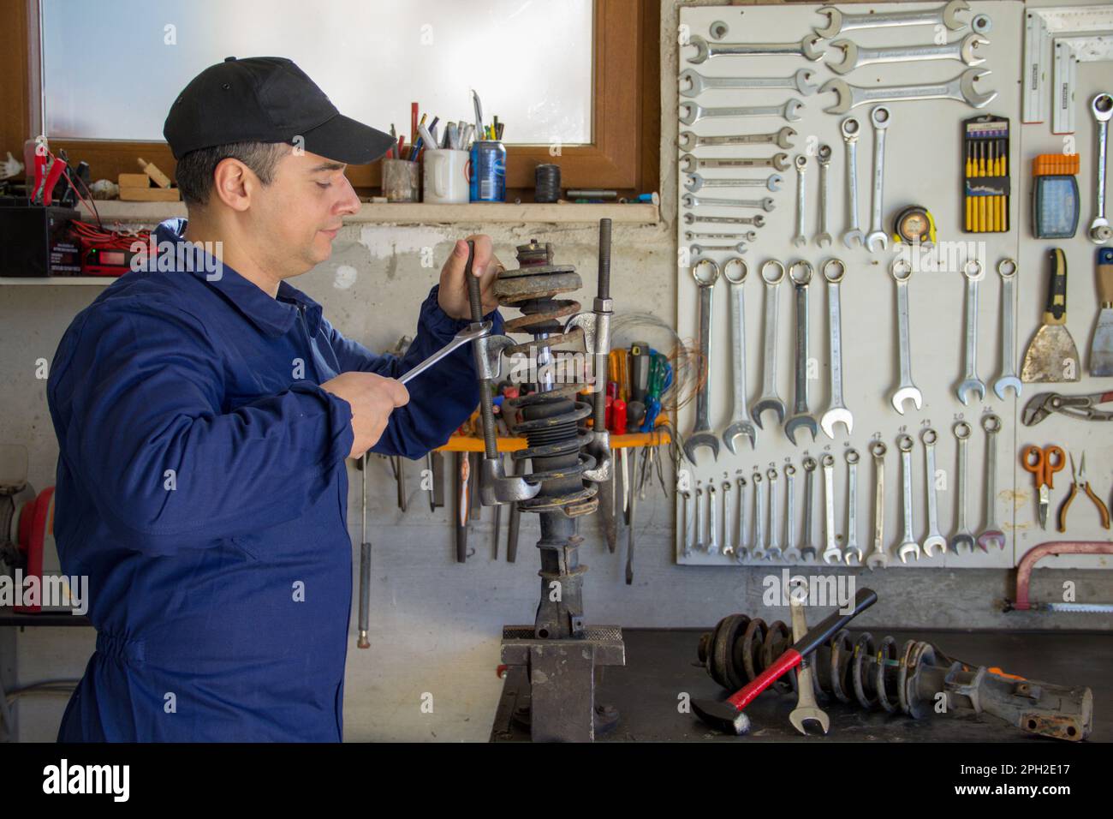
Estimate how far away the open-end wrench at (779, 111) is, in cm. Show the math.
Opposite edges: (679, 113), (799, 110)
Physical size across the view ≈ 32.1 cm
Size in pixels = √((799 − 679)² + (113 − 110)²) = 120 px
Focal length ≈ 1060 px
Distance from the camera = focal length × physical size / size in pixels = 1060 × 32.1 / 120 = 283.6 cm
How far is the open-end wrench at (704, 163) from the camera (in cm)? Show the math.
Opposite edges: (679, 163), (789, 162)
Physical size across the view ≈ 29.5 cm
Size in pixels = √((789 − 679)² + (163 − 162)²) = 110 px
Distance from the camera = focal length × physical size / size in pixels = 1060 × 29.5 / 110 = 284.3 cm
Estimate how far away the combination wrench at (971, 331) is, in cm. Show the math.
Opposite edges: (968, 260), (968, 405)
Physical size across the view ≈ 38.6 cm
Size in pixels = 405 − 260 = 145 px
Distance from the camera = focal length × physical size / size in pixels = 1060 × 38.6 / 145 = 282.2 cm
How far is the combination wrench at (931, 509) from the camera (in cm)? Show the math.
Opposite edges: (933, 428), (934, 556)
Physical size across the view ≈ 34.3 cm
Size in pixels = √((934 − 933)² + (556 − 428)²) = 128 px
Distance from the camera = focal length × physical size / size in pixels = 1060 × 34.3 / 128 = 284.0 cm
